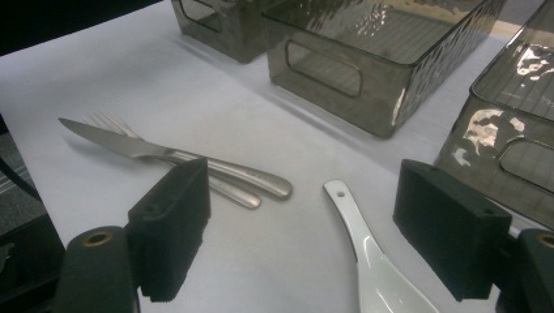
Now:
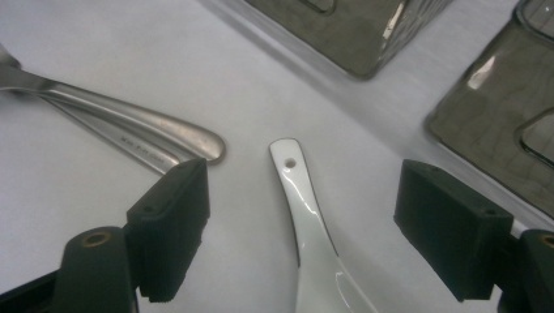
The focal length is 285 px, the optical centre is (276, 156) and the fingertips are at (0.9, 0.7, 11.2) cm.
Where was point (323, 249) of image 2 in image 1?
[373, 249]
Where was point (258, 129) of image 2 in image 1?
[313, 175]
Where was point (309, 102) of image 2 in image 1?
[347, 156]
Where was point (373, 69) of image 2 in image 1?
[390, 132]
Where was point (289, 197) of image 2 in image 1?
[343, 216]
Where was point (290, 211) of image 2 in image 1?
[346, 225]
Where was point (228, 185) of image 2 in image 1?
[296, 213]
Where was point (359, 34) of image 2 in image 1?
[378, 109]
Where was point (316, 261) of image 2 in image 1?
[369, 257]
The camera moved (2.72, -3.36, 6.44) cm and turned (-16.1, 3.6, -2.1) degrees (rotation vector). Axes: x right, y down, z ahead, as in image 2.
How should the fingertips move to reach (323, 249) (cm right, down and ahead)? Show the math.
In image 1: (373, 249)
Lens distortion: small
With the camera's turn undone = (373, 249) rotated by (16.1, -3.6, 2.1) degrees = (347, 168)
Shift in y = 168 - 249 = -81 px
Pixels from centre = 168 - 156 = 12 px
Depth = (focal length * move down - pixels from centre * move ahead) / shift = (285 * (-3.36) - 12 * 6.44) / (-81) = (-957.6 - 77.28) / (-81) = -1034.88 / (-81) = 12.8 cm
Right of the camera = (x - centre x) * depth / focal length = (323 - 276) * 12.8 / 285 = 2.1 cm
Down from the camera = (y - centre y) * depth / focal length = (249 - 156) * 12.8 / 285 = 4.2 cm
From the fingertips = (right, down, depth) - fingertips = (2.1, 4.2, 12.8) - (0.9, 0.7, 11.2) = (1.2, 3.5, 1.6) cm
Would closing now pinch that exact spot? no
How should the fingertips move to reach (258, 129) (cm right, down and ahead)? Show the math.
In image 1: (313, 175)
Lens distortion: small
With the camera's turn undone = (313, 175) rotated by (16.1, -3.6, 2.1) degrees = (296, 95)
Shift in x = 296 - 258 = 38 px
Pixels from centre = 296 - 276 = 20 px
Depth = (focal length * move right - pixels from centre * move ahead) / shift = (285 * 2.72 - 20 * 6.44) / 38 = (775.2 - 128.8) / 38 = 646.4 / 38 = 17.0 cm
Right of the camera = (x - centre x) * depth / focal length = (258 - 276) * 17.0 / 285 = -1.1 cm
Down from the camera = (y - centre y) * depth / focal length = (129 - 156) * 17.0 / 285 = -1.6 cm
From the fingertips = (right, down, depth) - fingertips = (-1.1, -1.6, 17.0) - (0.9, 0.7, 11.2) = (-2.0, -2.3, 5.8) cm
Would closing now pinch that exact spot? no
